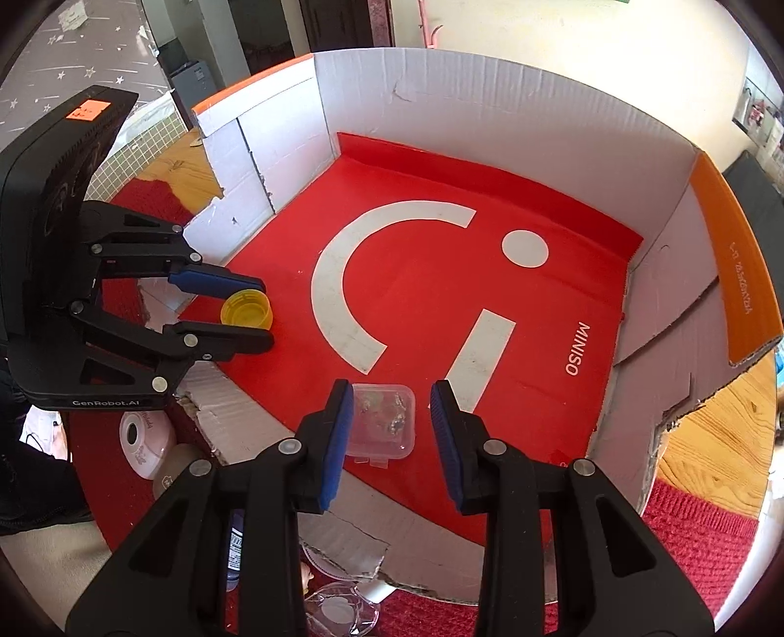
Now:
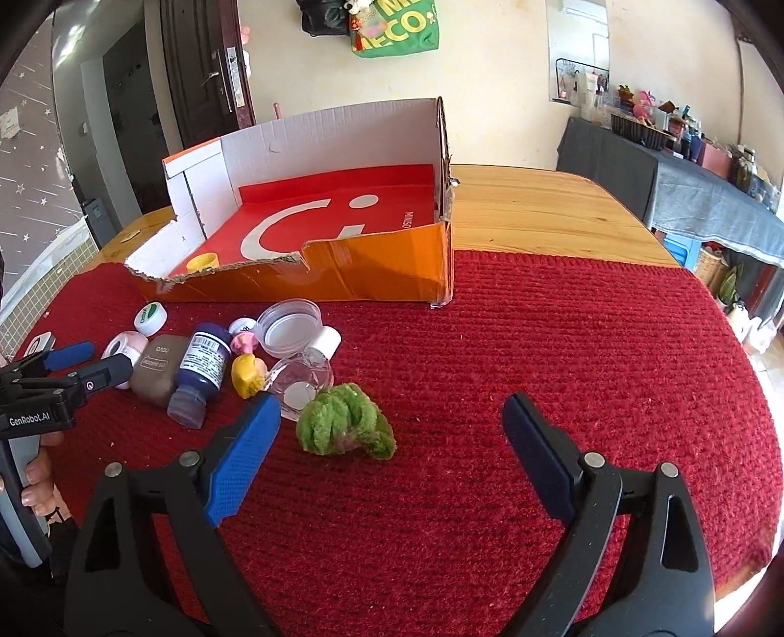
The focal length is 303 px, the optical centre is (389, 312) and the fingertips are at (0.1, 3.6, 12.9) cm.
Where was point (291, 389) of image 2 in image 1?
[332, 601]
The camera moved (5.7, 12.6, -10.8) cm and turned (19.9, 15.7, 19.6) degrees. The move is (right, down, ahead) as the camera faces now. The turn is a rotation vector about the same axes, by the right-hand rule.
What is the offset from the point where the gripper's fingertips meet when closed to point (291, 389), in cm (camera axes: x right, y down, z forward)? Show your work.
Same point in image 1: (332, 601)
Lens distortion: too large to triangulate
Depth ~ 14.3 cm
Right of the camera ~ -4.9 cm
Down from the camera ~ 3.9 cm
From the fingertips = (right, down, depth) - fingertips = (-4.9, 3.9, 14.3) - (0.1, 3.6, 12.9) = (-5.0, 0.3, 1.4) cm
Between the fingers? no
